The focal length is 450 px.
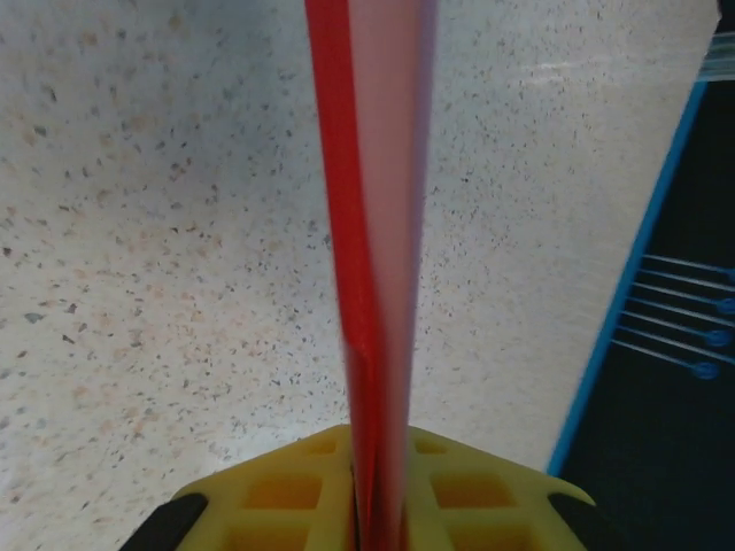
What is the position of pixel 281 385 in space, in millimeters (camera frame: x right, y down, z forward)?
(-40, 48, 206)

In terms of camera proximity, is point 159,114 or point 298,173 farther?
point 298,173

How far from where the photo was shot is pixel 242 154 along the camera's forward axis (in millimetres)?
166

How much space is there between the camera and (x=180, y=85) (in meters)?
0.146

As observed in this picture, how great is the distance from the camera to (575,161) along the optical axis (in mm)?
347

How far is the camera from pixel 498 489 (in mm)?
69

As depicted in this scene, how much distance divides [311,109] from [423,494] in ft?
0.513

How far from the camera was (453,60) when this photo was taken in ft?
0.748

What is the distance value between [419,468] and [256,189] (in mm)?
132

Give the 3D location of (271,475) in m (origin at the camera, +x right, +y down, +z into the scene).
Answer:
(-0.015, 0.031, 0.071)

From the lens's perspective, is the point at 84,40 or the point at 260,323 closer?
the point at 84,40

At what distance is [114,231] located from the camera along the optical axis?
14.4cm

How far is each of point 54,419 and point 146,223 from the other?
71 mm

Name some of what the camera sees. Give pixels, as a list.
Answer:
- pink-red paper plane (379, 231)

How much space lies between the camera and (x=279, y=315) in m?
0.196

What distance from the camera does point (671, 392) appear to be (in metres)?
0.488

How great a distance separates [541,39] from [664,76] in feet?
0.785

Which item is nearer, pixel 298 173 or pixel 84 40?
pixel 84 40
